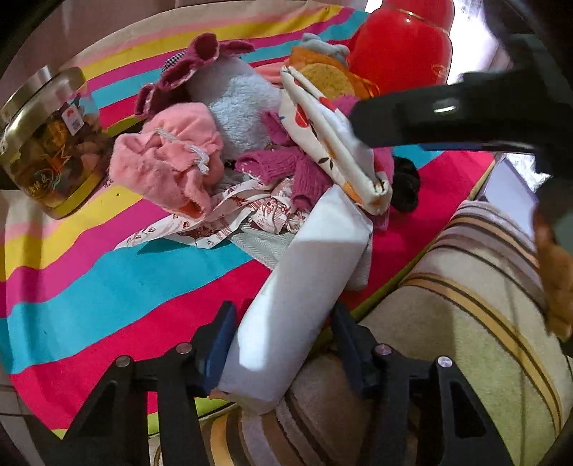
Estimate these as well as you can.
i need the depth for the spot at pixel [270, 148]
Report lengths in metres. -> approx. 0.161 m
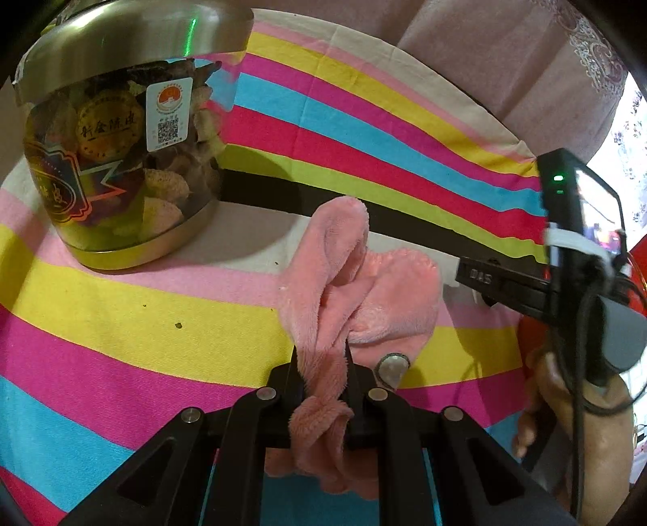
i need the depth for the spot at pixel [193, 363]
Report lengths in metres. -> approx. 0.106 m
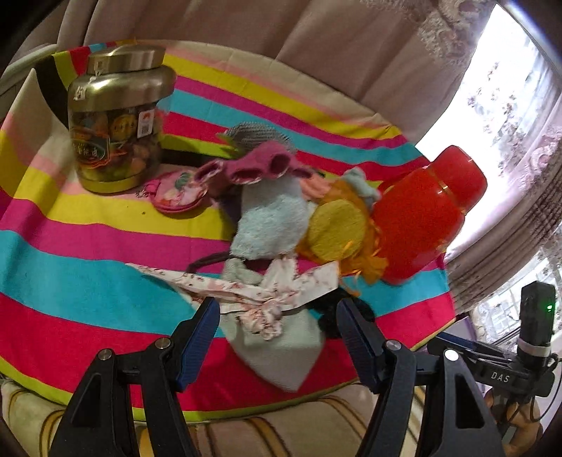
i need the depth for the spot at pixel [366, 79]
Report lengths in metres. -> approx. 0.459 m
